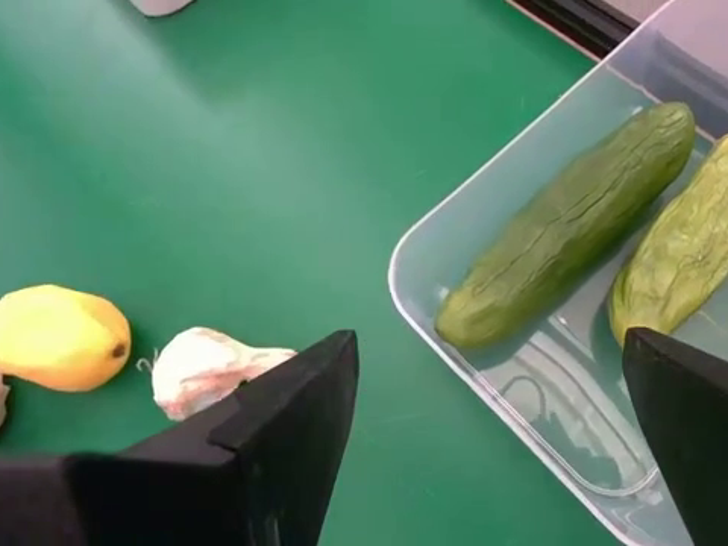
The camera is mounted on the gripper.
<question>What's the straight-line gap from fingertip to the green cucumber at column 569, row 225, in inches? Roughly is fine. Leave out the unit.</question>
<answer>5</answer>
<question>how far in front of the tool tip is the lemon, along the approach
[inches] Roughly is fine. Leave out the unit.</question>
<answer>4</answer>
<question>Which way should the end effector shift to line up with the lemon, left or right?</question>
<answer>left</answer>
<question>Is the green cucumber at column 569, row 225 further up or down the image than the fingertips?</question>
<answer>up</answer>
